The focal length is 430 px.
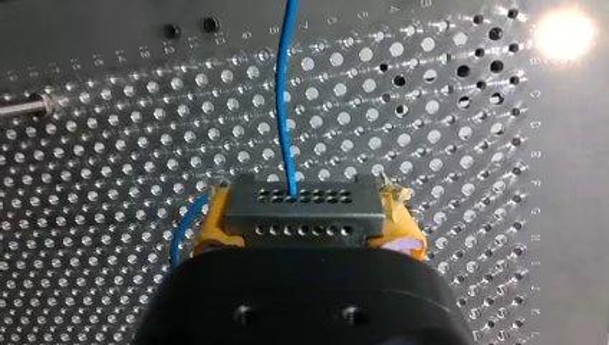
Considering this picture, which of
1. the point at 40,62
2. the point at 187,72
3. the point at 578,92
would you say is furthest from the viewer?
the point at 40,62

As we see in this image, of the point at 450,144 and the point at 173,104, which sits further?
the point at 173,104

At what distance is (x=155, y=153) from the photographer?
0.345 m

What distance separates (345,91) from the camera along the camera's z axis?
0.300 metres

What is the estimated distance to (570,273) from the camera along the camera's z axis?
0.308m

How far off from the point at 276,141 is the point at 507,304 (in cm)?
21.3

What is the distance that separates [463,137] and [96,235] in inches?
12.32

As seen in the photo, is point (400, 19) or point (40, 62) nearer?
point (400, 19)

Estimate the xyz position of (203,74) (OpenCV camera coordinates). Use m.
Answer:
(-0.073, -0.076, 0.316)

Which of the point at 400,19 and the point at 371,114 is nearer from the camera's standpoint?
the point at 400,19

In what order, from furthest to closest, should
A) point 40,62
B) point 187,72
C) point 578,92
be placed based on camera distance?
point 40,62
point 187,72
point 578,92

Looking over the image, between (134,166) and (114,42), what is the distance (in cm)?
9.6

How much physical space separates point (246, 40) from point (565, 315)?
0.307 m

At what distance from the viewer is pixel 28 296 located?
1.376 feet

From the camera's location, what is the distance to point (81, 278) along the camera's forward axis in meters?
0.401

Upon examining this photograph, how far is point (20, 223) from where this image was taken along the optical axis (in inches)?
15.51

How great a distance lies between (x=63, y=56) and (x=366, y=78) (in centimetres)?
23.3

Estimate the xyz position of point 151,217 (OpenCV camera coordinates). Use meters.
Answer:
(-0.128, 0.033, 0.364)

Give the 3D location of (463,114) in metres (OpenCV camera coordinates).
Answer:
(0.107, -0.043, 0.289)

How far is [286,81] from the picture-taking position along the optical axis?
306 mm

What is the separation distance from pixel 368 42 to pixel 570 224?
0.187 meters

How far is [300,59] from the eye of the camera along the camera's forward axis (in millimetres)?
299

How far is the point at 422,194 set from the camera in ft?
1.024
